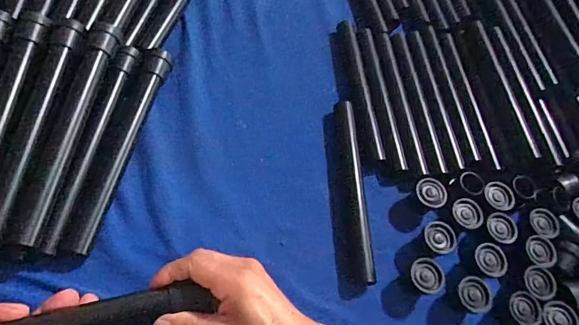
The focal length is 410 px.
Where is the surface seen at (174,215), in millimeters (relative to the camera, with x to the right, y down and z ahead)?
(-119, 55, 424)

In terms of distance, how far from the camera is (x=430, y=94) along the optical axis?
53.6 cm

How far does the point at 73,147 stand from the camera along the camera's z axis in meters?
0.40

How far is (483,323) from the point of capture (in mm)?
417

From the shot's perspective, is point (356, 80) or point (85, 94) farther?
point (356, 80)

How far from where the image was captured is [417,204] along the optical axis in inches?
18.54

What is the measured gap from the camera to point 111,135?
1.431ft

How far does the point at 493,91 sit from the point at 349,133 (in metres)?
0.20

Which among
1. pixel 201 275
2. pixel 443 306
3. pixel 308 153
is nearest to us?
pixel 201 275

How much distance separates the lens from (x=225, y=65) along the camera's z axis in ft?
1.72

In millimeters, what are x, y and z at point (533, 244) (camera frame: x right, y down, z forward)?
(265, 90, 445)

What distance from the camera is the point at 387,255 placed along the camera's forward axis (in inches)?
17.46

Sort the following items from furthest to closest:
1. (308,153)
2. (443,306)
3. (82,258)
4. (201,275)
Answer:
(308,153)
(443,306)
(82,258)
(201,275)

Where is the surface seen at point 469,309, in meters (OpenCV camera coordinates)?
(0.180, 0.147, 0.409)

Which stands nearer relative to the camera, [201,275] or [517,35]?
[201,275]

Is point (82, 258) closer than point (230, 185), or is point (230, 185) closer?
point (82, 258)

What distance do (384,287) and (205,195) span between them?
0.695 feet

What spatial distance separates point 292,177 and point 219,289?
18.1 cm

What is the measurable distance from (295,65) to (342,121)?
10.7 cm

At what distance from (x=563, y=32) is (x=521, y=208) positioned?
0.28m

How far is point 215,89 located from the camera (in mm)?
506

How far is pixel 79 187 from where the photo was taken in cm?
40.5

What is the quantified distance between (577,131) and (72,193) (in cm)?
59.2
